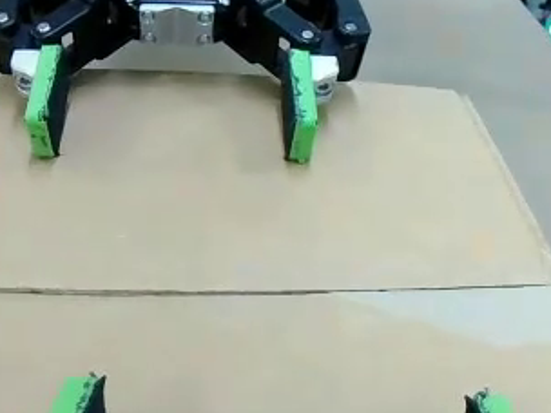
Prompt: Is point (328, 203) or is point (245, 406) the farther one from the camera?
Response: Point (328, 203).

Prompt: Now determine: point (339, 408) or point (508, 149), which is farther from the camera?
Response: Point (508, 149).

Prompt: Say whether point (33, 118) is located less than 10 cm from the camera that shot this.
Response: No.

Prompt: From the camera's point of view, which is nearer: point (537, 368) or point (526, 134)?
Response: Point (537, 368).

